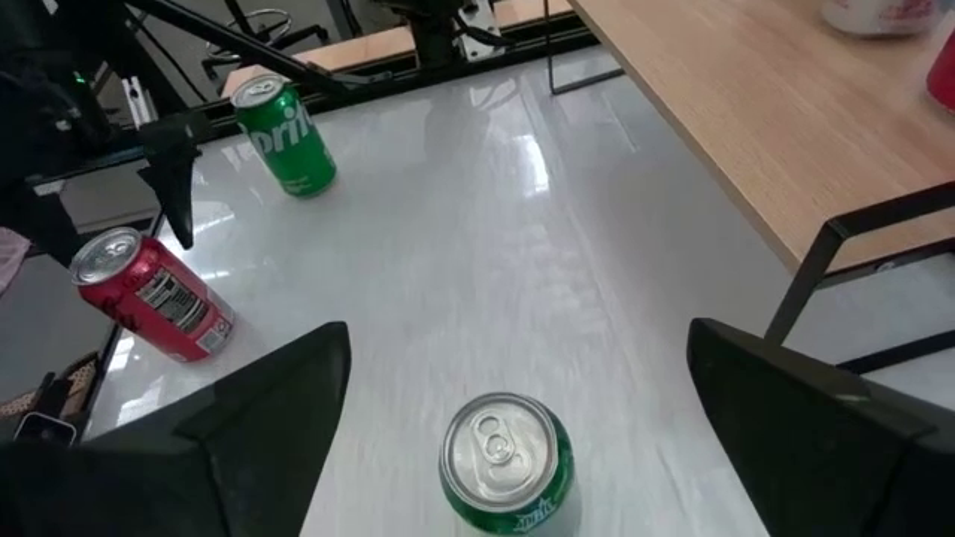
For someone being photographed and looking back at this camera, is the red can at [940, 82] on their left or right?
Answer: left
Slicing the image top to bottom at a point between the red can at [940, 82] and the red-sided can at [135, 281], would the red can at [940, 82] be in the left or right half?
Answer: right
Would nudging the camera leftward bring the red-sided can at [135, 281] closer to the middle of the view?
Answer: yes
